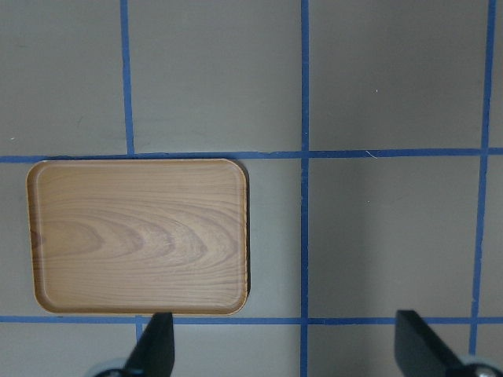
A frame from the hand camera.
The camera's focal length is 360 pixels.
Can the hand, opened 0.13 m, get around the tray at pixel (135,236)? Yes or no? no
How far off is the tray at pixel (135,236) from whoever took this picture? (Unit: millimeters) 524
